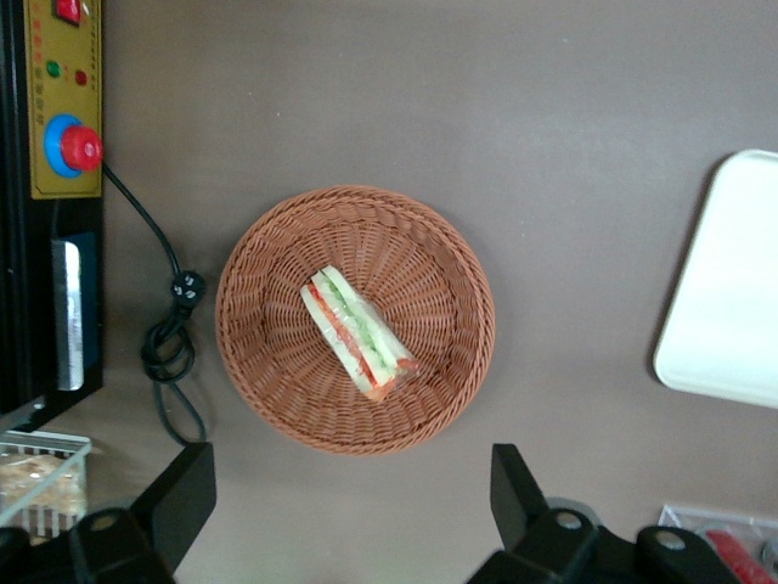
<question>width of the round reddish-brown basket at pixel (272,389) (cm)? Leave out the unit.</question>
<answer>28.9</answer>
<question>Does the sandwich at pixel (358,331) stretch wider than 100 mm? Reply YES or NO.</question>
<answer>NO.</answer>
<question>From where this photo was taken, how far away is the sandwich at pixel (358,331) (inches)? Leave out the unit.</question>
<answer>17.6</answer>
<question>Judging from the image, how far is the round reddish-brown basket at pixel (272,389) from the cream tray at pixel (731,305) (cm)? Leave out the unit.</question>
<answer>52.0</answer>
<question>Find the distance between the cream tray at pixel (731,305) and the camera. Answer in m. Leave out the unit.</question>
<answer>0.520</answer>
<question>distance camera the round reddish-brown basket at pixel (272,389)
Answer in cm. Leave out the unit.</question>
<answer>53.3</answer>
